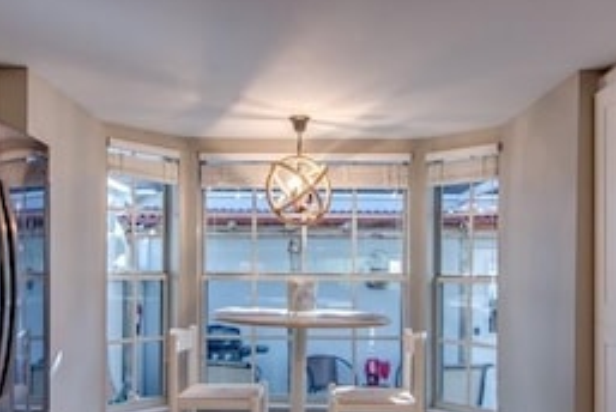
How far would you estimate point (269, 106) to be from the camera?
3.27 meters

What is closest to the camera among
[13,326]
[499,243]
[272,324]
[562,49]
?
[13,326]

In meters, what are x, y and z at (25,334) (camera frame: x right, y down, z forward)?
(-1.02, 0.47, 2.21)

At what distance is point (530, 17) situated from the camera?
7.19 feet

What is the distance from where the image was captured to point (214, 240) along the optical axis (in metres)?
4.10

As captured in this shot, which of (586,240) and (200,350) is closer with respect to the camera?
(586,240)

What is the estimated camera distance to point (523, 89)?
9.92 ft

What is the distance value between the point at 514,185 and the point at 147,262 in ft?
7.18

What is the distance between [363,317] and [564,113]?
1.27 metres

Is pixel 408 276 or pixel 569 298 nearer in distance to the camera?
pixel 569 298

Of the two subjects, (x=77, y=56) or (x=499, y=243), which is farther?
(x=499, y=243)

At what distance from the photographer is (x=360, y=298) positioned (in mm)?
4112

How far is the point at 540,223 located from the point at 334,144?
57.1 inches

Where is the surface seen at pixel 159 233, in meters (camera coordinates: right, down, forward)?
(-0.94, 0.20, 3.97)

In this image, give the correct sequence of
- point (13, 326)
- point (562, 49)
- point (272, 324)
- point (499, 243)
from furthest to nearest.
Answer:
1. point (499, 243)
2. point (272, 324)
3. point (562, 49)
4. point (13, 326)

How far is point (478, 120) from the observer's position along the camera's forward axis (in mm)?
3611

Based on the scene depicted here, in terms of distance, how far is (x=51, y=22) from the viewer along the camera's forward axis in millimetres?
2240

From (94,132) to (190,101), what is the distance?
0.65 metres

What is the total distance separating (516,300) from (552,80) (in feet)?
3.77

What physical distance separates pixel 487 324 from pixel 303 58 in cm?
208

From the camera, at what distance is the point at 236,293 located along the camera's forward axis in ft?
13.5

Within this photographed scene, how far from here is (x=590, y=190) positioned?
8.70 feet

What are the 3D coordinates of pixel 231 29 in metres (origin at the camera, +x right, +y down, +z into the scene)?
(-0.27, -0.58, 2.28)
